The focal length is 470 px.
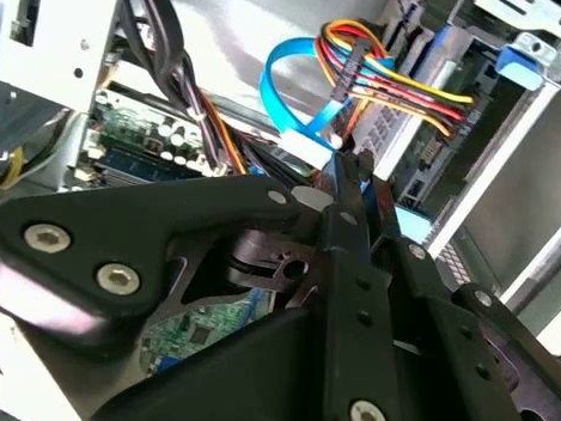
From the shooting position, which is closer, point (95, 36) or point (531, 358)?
point (531, 358)

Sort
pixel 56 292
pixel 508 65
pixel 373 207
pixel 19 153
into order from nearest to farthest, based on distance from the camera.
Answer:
pixel 56 292
pixel 373 207
pixel 508 65
pixel 19 153

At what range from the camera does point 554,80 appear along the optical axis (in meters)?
0.17

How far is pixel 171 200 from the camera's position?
9.4 cm

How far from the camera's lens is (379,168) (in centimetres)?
20.8

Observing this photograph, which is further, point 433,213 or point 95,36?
point 433,213

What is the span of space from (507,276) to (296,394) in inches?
8.42

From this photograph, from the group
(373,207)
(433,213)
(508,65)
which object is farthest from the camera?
(433,213)

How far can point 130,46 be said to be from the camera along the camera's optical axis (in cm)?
22.6

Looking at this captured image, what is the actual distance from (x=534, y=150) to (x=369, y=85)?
14.0cm

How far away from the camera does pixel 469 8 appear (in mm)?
183

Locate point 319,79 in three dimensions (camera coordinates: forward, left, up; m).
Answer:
(0.327, -0.028, 0.090)

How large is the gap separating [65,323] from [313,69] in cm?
28.6

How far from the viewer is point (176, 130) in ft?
1.07

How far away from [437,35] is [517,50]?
0.168 feet

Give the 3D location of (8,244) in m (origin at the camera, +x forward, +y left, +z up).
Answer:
(0.068, 0.038, -0.005)

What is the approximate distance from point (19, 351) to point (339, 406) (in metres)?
0.05

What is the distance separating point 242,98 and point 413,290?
0.26m

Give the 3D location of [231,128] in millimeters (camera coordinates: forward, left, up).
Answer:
(280, 28, 48)

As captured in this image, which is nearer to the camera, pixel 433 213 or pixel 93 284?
pixel 93 284

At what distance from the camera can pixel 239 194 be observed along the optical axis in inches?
4.22

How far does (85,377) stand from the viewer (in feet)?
0.22

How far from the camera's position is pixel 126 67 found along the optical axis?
1.030ft
